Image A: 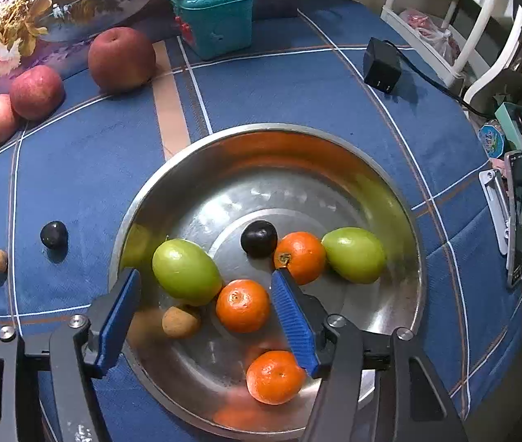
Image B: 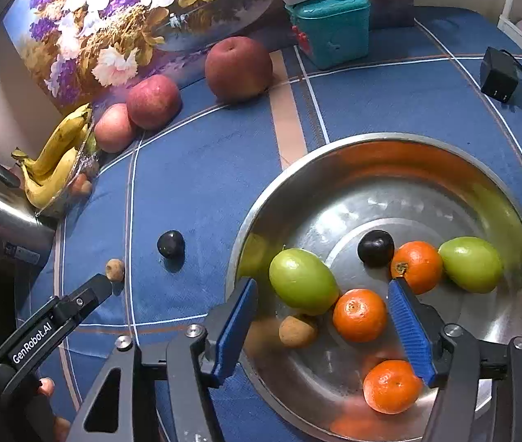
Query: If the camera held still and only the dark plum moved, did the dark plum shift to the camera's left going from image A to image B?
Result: No
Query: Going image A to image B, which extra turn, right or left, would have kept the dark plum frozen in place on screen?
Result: Right
